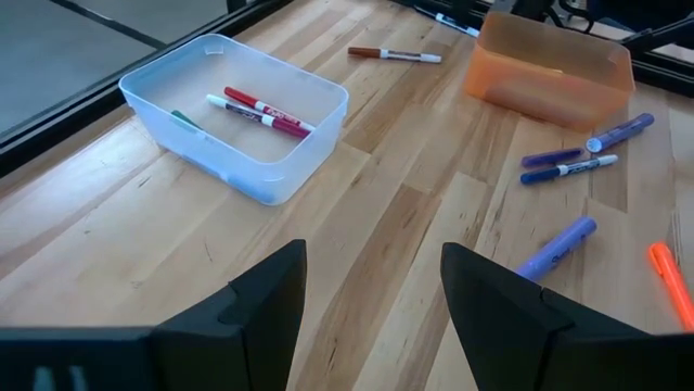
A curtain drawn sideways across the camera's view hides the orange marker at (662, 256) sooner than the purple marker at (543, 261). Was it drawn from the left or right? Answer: right
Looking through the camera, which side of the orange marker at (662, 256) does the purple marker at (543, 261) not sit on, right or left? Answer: right
